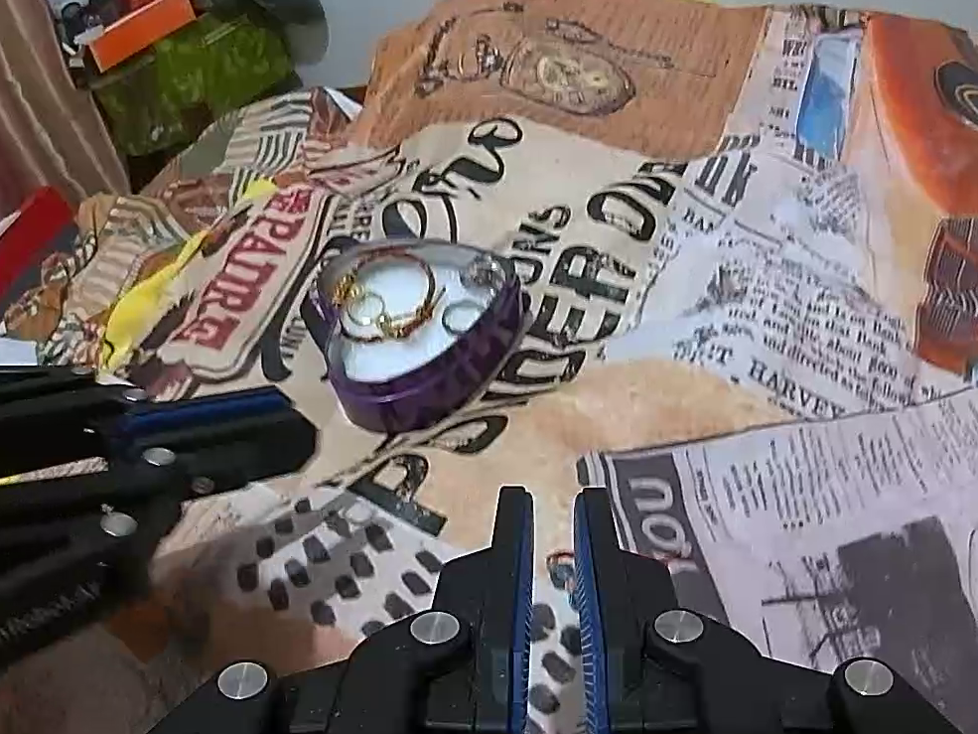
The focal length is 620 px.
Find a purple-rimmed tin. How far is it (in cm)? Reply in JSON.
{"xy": [409, 401], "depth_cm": 26.4}
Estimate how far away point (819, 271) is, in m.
0.33
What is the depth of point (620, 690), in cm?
7.1
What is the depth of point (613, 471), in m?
0.21
